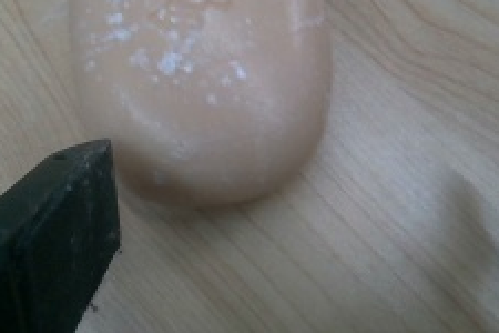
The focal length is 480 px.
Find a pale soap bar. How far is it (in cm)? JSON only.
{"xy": [198, 32], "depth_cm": 9.7}
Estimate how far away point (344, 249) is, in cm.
11.0
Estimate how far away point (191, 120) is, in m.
0.10
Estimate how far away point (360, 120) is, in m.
0.12
